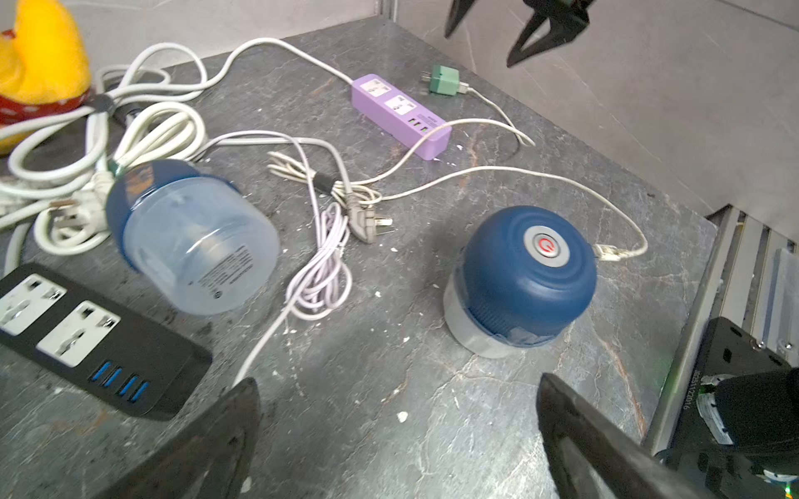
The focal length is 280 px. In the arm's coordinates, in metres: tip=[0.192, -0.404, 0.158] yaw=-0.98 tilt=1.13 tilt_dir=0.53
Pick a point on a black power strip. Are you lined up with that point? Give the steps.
Black power strip: at (123, 357)
Spot straight below the gripper: (375, 436)
Gap right in the picture ≈ -0.173 m
Gap up in the picture ≈ 0.038 m
Picture right, in the arm's axes = (cos(yaw), sin(yaw)) = (cos(-0.98), sin(-0.98)) = (0.557, -0.830)
Picture up, in the arm's axes = (-sin(yaw), cos(yaw)) = (0.830, 0.557)
Move = gap right × picture right + gap up × picture up = -0.173 × (0.557, -0.830) + 0.038 × (0.830, 0.557) = (-0.065, 0.165) m
New position = tip + move = (0.192, -0.404) + (-0.065, 0.165) = (0.127, -0.239) m
Length of the move = √((-0.065)² + 0.165²) = 0.177 m
Lined up (within 0.02 m)? 0.177 ≥ 0.02, so no
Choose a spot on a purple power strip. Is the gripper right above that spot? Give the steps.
Purple power strip: at (387, 106)
Spot straight below the gripper: (375, 436)
Gap right in the picture ≈ -0.002 m
Gap up in the picture ≈ 0.351 m
Picture right, in the arm's axes = (cos(yaw), sin(yaw)) = (cos(-0.98), sin(-0.98)) = (0.557, -0.830)
Picture up, in the arm's axes = (-sin(yaw), cos(yaw)) = (0.830, 0.557)
Move = gap right × picture right + gap up × picture up = -0.002 × (0.557, -0.830) + 0.351 × (0.830, 0.557) = (0.290, 0.197) m
New position = tip + move = (0.192, -0.404) + (0.290, 0.197) = (0.482, -0.207) m
Length of the move = √(0.290² + 0.197²) = 0.351 m
Lined up (within 0.02 m)? 0.351 ≥ 0.02, so no
